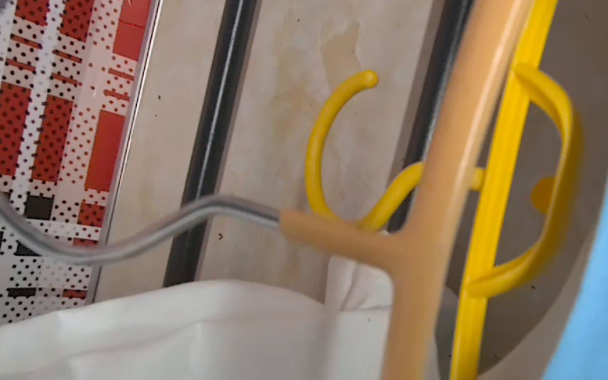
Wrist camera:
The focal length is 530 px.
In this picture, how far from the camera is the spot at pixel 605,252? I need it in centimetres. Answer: 8
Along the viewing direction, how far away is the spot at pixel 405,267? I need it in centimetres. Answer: 7
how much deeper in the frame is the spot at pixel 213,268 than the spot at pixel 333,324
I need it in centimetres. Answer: 16
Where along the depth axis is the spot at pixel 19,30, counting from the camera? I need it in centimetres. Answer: 45
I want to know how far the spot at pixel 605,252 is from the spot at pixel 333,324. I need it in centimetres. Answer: 15
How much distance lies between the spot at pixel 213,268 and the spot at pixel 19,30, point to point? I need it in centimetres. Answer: 24
